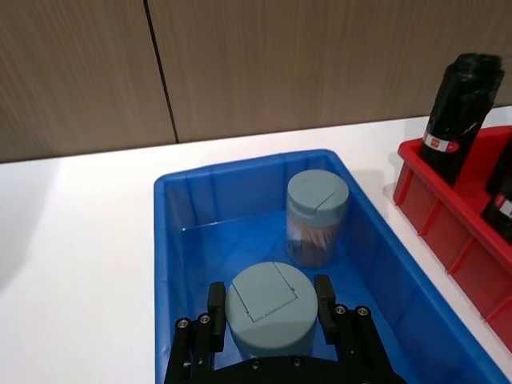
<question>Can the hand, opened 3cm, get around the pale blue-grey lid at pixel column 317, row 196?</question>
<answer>no</answer>
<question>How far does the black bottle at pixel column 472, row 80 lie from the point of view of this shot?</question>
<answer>24.3cm</answer>
